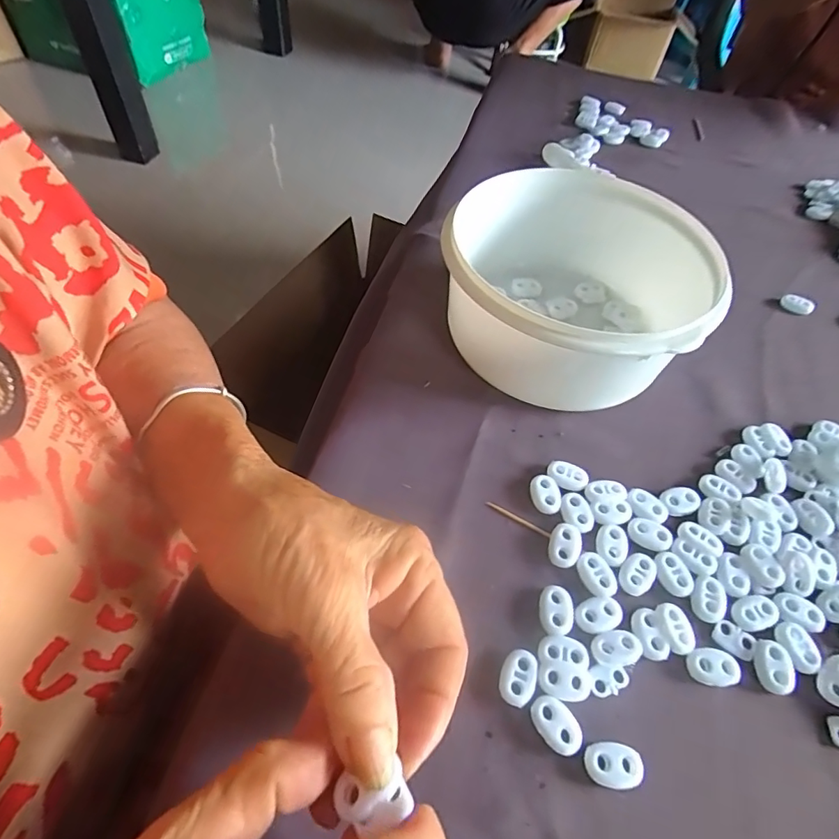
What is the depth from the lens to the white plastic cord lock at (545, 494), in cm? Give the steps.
Edge pixels: (546, 475), (546, 514)
Physical size across the view ≈ 2.2 cm
Size in pixels = 514 - 475 = 39 px
Focal length ≈ 490 px
Depth = focal length × physical size / size in pixels = 490 × 2.2 / 39 = 27.6 cm
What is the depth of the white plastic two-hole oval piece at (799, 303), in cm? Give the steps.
Edge pixels: (778, 299), (814, 310)
Physical size across the view ≈ 2.9 cm
Size in pixels = √((814 - 778)² + (310 - 299)²) = 38 px
Depth = focal length × physical size / size in pixels = 490 × 2.9 / 38 = 37.4 cm
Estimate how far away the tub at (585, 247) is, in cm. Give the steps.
Edge pixels: (448, 288), (732, 288)
Physical size across the view ≈ 18.1 cm
Size in pixels = 732 - 448 = 284 px
Depth = focal length × physical size / size in pixels = 490 × 18.1 / 284 = 31.2 cm
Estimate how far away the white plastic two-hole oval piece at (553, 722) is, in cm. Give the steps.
Edge pixels: (536, 698), (577, 752)
Physical size across the view ≈ 2.9 cm
Size in pixels = √((577 - 536)² + (752 - 698)²) = 68 px
Depth = focal length × physical size / size in pixels = 490 × 2.9 / 68 = 20.9 cm
